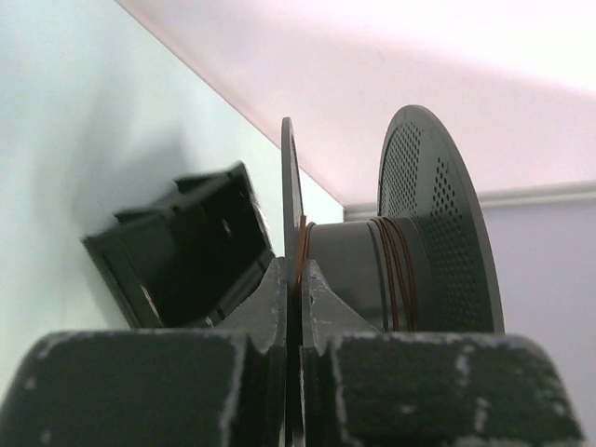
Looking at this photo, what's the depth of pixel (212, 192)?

14.4 inches

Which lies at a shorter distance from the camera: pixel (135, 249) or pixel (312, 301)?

pixel (312, 301)

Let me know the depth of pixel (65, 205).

12.2 inches

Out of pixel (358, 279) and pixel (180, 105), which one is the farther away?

pixel (180, 105)

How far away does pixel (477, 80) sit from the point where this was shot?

18.6 inches

